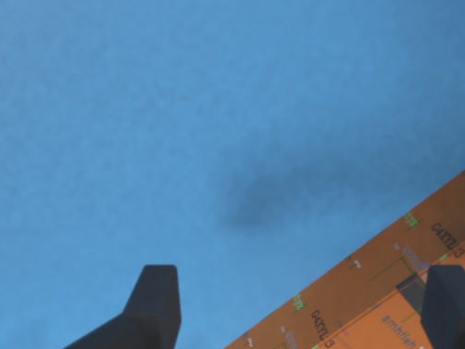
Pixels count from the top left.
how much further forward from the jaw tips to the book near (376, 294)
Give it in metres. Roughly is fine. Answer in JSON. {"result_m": 0.04}
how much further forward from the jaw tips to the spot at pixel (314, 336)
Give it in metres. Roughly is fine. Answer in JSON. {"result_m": 0.04}
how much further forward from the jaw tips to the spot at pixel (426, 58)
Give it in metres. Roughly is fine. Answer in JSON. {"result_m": 0.06}
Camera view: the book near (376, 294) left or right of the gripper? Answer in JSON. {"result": "right"}
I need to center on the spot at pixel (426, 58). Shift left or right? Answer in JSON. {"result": "right"}
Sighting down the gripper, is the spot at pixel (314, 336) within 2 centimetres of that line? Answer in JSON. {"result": false}
